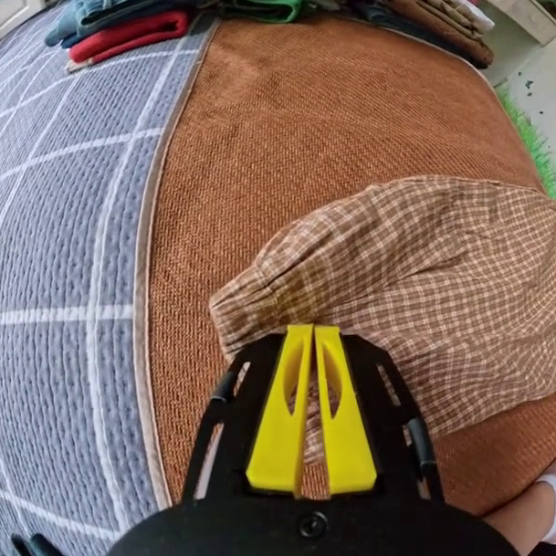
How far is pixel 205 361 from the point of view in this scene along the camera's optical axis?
0.272 meters

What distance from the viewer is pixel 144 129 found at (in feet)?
1.217

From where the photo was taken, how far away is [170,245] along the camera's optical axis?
0.312 m

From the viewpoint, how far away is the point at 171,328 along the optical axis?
11.04 inches

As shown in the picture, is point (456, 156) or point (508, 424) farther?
point (456, 156)

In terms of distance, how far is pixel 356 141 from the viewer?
1.303ft

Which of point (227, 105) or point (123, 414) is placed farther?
point (227, 105)

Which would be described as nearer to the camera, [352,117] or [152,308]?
[152,308]

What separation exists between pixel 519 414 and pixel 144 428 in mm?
576

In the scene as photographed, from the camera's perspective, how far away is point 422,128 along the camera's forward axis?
17.29 inches

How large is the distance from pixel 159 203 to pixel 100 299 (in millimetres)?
141

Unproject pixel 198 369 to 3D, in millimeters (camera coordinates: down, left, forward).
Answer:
(98, 91, 269)

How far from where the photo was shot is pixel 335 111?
417mm

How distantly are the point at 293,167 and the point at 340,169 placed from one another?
7.2cm

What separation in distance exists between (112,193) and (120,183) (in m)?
0.017

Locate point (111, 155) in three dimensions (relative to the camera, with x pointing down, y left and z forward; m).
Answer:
(-0.205, 0.269, 0.351)

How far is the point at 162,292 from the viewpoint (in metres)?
0.289

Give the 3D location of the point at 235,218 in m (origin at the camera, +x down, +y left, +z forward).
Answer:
(-0.076, 0.055, 0.329)

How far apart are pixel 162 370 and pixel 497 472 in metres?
0.536

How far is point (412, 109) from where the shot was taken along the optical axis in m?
0.456

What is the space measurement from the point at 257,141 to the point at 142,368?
1.133ft
